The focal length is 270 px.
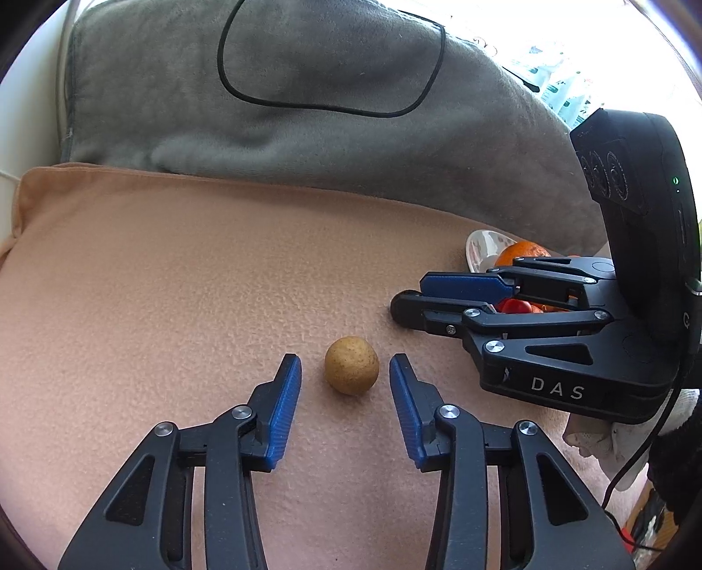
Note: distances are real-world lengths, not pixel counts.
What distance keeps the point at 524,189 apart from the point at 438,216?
0.390 ft

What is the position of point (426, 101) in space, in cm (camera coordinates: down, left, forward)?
(-15.4, -6.5, 17.2)

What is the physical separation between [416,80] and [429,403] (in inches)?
8.64

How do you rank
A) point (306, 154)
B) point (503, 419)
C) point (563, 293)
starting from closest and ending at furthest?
point (563, 293)
point (503, 419)
point (306, 154)

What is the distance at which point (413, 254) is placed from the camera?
0.730ft

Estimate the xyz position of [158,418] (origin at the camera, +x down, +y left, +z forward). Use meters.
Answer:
(0.059, 0.086, 0.091)

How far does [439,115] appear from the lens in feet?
0.58

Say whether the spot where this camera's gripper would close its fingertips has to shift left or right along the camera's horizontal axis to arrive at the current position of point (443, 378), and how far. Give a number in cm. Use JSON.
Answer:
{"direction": "right", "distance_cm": 6.1}

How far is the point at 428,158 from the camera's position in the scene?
0.660ft

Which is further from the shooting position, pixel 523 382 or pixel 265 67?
pixel 265 67

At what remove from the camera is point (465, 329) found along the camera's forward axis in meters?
0.11

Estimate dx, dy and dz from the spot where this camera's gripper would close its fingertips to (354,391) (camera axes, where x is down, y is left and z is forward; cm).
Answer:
(1.3, -0.4, -0.8)

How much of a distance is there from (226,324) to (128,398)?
0.07 m

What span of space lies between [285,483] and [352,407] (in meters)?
0.05

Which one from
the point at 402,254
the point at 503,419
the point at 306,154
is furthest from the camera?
the point at 402,254

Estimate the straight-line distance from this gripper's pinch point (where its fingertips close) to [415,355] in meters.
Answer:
0.05

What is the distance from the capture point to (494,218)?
0.29 metres

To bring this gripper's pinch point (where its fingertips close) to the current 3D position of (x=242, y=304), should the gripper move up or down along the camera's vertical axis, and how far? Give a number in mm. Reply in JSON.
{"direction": "up", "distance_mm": 27}

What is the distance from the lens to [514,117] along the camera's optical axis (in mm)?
174

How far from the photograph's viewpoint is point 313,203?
223 millimetres

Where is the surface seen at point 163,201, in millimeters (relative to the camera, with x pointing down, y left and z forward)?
(-72, 148, 173)

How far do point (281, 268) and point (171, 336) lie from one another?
81mm

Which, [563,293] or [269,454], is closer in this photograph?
[269,454]

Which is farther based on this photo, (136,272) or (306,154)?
(306,154)

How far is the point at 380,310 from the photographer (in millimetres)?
174

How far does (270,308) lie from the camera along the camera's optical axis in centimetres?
15.0

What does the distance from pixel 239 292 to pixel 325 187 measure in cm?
12.3
